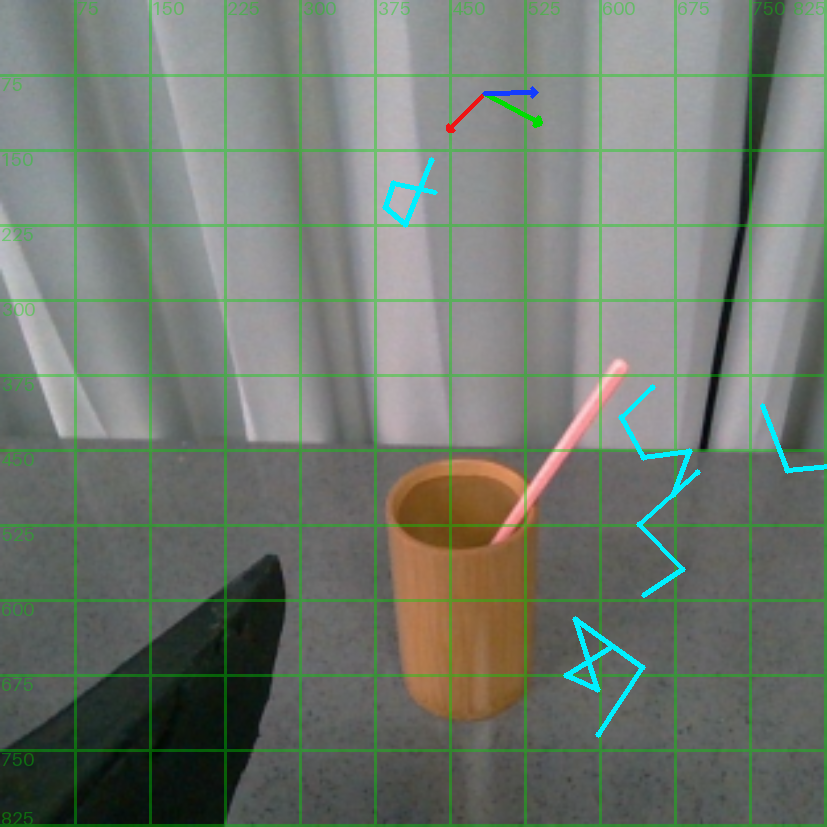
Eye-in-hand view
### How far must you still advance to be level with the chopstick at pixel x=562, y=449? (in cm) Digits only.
20.8

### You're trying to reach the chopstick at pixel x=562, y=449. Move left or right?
right

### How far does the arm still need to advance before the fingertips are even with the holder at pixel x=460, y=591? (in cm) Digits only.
17.4

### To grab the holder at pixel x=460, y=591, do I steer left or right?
left

